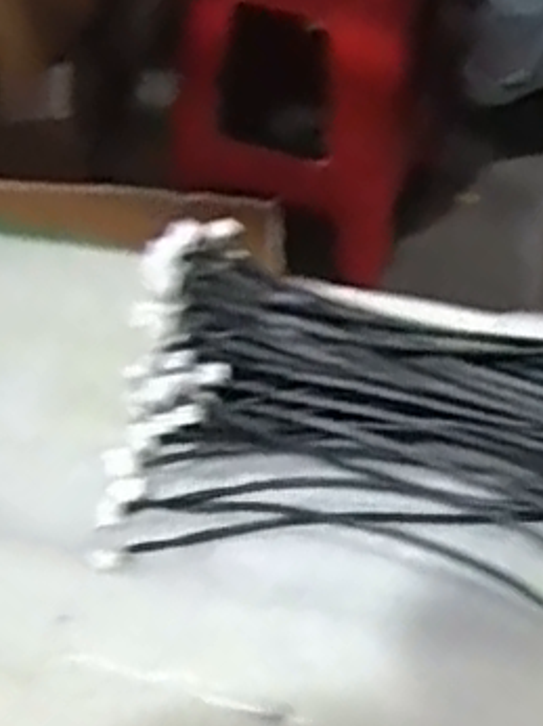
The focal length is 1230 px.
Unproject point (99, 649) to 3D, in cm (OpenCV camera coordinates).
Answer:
(-6.7, 11.2, 47.4)

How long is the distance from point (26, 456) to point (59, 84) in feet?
4.248

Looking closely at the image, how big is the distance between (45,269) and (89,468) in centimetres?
11.5

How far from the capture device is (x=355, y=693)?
46.6 centimetres

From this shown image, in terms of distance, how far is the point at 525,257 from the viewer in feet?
6.869

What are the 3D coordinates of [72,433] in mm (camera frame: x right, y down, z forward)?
(-87, 31, 539)

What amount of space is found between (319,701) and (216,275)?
0.197 m

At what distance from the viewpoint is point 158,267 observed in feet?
1.822

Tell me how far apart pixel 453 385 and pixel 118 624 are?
187 mm

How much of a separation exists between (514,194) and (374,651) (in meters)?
1.714

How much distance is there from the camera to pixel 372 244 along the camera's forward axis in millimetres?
1916

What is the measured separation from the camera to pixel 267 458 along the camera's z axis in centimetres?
54.3

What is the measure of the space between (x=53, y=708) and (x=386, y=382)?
0.207 meters

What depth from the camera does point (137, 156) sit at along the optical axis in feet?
6.179

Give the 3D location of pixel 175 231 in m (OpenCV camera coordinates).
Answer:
(-0.044, -0.058, 0.567)

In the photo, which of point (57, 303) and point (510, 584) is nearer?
point (510, 584)

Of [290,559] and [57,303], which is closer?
[290,559]

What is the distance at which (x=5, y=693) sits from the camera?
1.505ft

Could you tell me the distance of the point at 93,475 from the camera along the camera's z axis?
0.526m

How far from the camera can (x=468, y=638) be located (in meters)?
0.482
